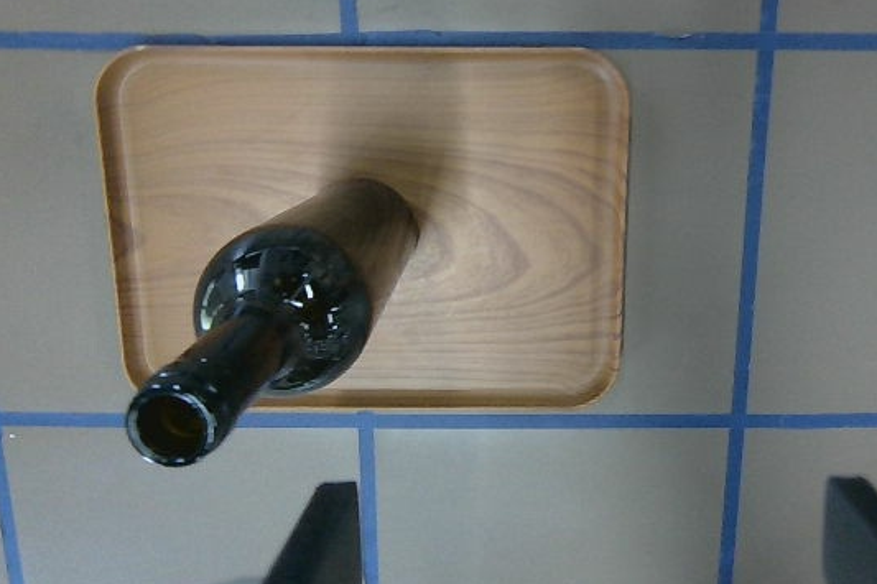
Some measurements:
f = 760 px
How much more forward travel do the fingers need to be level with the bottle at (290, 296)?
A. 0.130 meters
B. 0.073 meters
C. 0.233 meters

A

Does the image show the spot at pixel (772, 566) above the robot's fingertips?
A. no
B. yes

A

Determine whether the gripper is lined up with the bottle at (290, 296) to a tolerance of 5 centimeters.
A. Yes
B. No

B

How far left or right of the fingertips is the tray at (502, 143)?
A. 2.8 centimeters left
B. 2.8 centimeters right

A

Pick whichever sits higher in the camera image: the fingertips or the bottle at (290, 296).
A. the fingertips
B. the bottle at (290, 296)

B

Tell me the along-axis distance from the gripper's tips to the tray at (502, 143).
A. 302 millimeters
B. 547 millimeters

A

